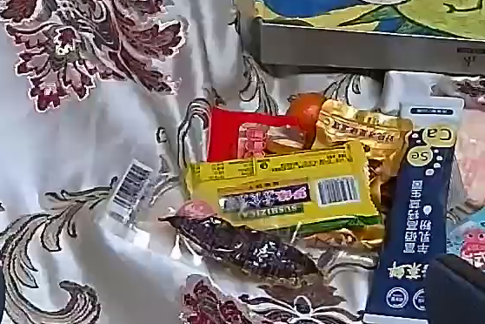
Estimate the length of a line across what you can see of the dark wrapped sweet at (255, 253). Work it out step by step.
Physical span: about 9.3 cm
Edges: (166, 216), (318, 279)
Span in the image = sqrt((318 - 166)^2 + (279 - 216)^2) = 165 px
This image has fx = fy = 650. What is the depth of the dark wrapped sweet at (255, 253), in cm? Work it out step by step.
Distance = focal length * physical span / span in the image = 650 * 9.3 / 165 = 36.6 cm
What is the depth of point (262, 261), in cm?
34.8
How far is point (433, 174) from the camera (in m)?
0.384
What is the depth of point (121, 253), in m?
0.342
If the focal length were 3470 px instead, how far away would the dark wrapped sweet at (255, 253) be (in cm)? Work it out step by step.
Distance = focal length * physical span / span in the image = 3470 * 9.3 / 165 = 195.6 cm
